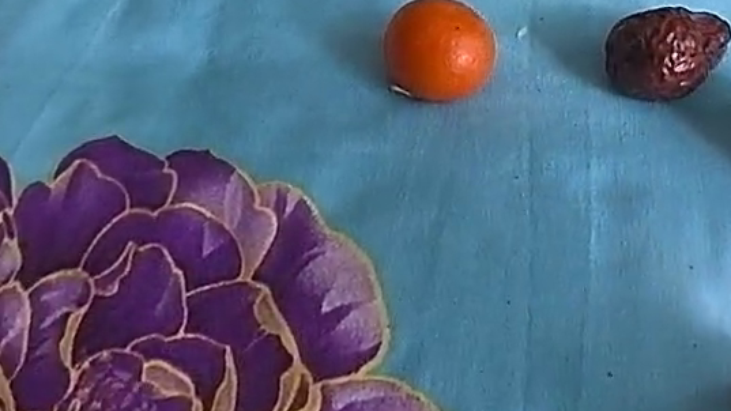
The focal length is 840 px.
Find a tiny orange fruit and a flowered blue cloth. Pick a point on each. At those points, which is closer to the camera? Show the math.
Tiny orange fruit: pixel (443, 51), depth ~ 25.3 cm
Flowered blue cloth: pixel (3, 168), depth ~ 22.9 cm
Comparison: 22.9 < 25.3
Closer to the camera: flowered blue cloth
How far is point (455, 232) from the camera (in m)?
0.230
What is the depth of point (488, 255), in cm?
22.6
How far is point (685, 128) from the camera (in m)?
0.266
